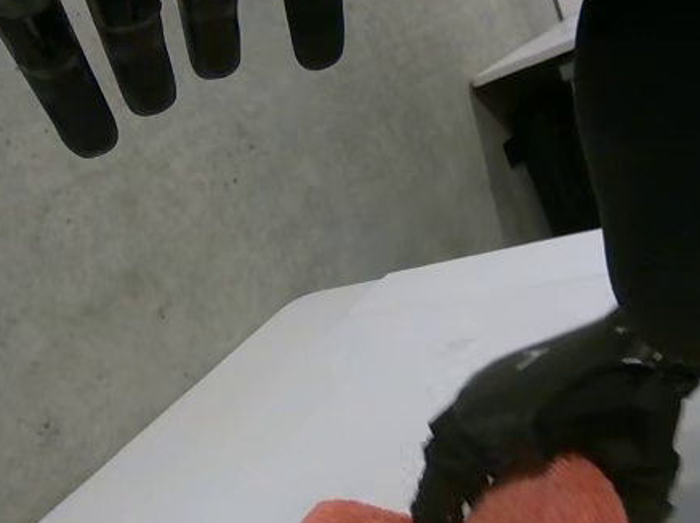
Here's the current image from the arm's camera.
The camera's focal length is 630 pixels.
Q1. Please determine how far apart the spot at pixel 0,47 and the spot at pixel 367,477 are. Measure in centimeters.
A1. 62.6 cm

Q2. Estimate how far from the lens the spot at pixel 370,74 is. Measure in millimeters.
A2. 1337 mm

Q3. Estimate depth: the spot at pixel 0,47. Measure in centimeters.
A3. 70.2 cm

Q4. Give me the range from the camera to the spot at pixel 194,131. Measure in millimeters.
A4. 914 mm

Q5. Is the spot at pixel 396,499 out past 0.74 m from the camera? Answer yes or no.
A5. no

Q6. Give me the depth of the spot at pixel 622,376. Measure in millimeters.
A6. 261 mm

